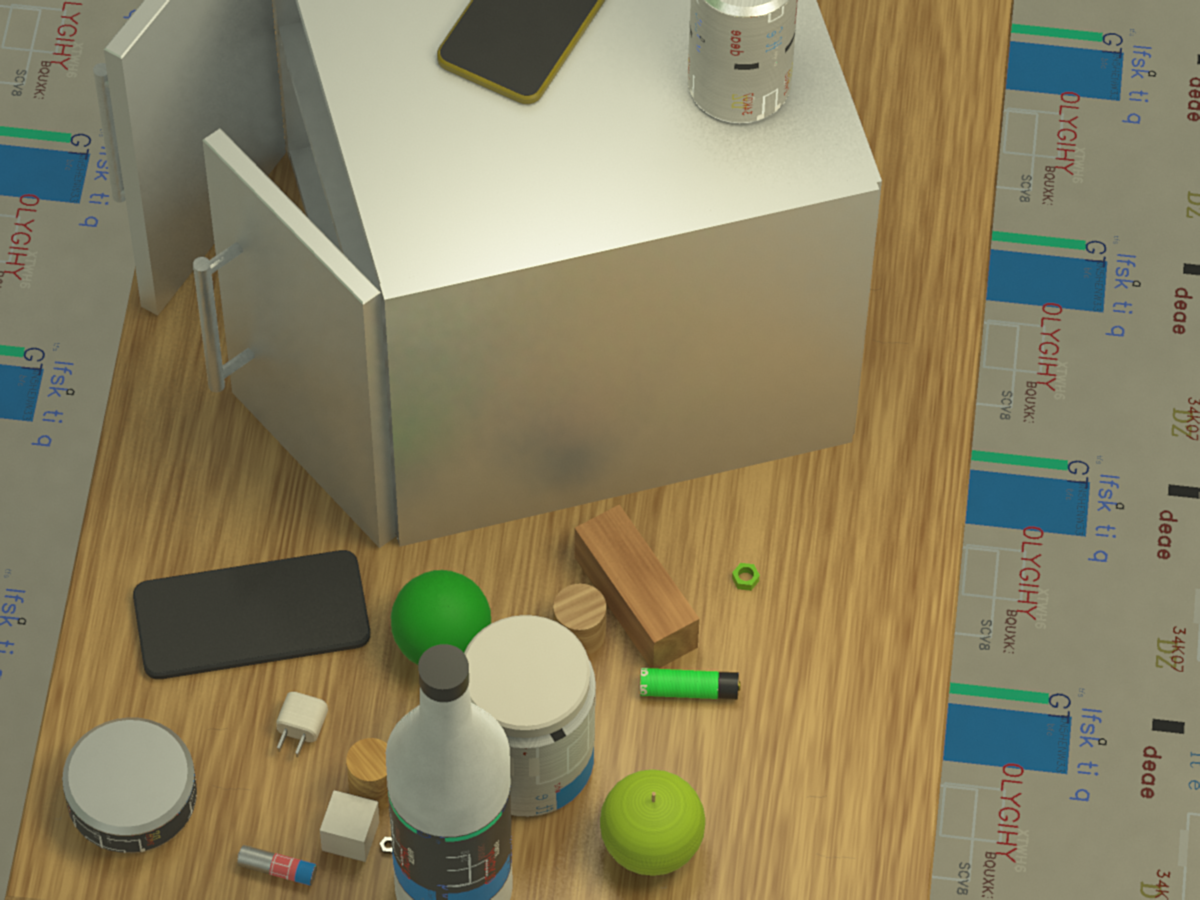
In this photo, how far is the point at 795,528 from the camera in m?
3.11

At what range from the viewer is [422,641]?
9.865ft

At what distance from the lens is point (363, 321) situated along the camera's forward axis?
2.85 m

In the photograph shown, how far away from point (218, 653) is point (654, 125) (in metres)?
0.47

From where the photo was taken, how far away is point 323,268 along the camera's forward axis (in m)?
2.85

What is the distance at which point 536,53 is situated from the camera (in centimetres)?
292.1

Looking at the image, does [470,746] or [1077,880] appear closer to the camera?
[470,746]

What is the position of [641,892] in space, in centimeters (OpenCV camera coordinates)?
(2.7, 28.6, 297.3)

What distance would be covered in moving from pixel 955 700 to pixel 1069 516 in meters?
0.21

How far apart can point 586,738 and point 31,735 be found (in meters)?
1.11

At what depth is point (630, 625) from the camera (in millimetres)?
3052

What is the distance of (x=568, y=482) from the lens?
308.9 centimetres

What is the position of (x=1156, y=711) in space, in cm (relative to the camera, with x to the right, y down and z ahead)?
(48.0, 22.5, 396.9)

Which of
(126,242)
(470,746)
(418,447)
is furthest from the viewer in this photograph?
(126,242)

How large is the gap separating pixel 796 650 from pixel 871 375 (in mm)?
222

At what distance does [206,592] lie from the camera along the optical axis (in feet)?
10.08

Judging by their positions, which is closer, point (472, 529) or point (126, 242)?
point (472, 529)
